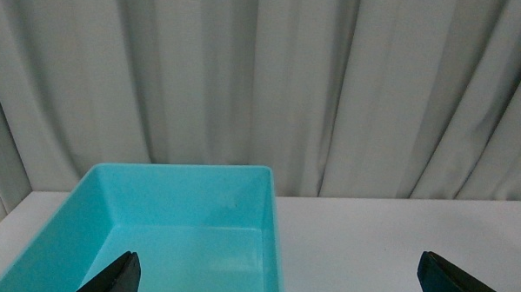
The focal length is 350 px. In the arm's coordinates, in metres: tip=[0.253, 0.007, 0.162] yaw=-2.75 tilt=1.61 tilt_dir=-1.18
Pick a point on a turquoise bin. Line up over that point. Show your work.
Turquoise bin: pixel (273, 229)
Going straight down, the gripper lands: below the image
Gap right in the image ≈ 0.027 m
Gap up in the image ≈ 0.209 m
Image right, in the arm's axes = (cos(yaw), sin(yaw)) = (cos(-2.75), sin(-2.75)) = (-0.924, -0.382)
Image up, in the arm's axes = (-sin(yaw), cos(yaw)) = (0.382, -0.924)
Move = gap right × image right + gap up × image up = 0.027 × (-0.924, -0.382) + 0.209 × (0.382, -0.924) = (0.055, -0.203) m
Goal = tip + move = (0.253, 0.007) + (0.055, -0.203) = (0.308, -0.196) m
Distance to move = √(0.055² + (-0.203)²) = 0.210 m
Lined up before the move (within 0.02 m)? 0.210 ≥ 0.02, so no
